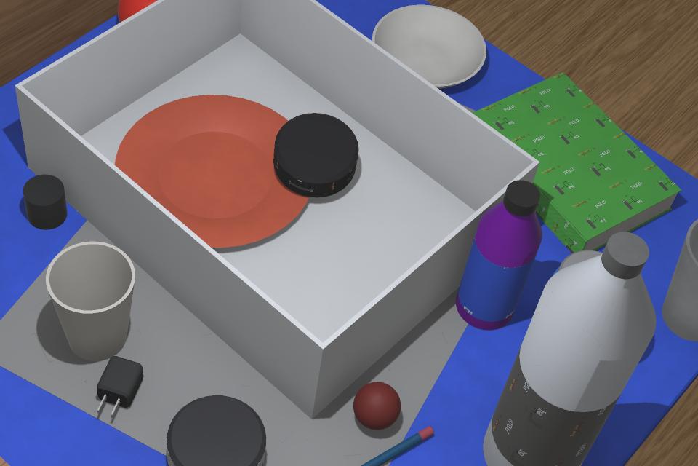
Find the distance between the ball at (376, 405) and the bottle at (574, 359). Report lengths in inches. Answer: 9.0
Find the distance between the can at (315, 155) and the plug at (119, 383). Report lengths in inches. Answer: 12.0
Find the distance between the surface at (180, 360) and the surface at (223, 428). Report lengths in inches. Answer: 4.1
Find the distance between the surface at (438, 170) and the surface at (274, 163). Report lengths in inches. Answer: 6.7
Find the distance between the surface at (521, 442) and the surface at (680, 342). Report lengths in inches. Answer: 10.3
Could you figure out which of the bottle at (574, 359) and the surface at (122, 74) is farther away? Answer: surface at (122, 74)
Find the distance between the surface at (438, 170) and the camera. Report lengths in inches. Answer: 50.1
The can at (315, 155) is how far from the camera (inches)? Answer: 48.1
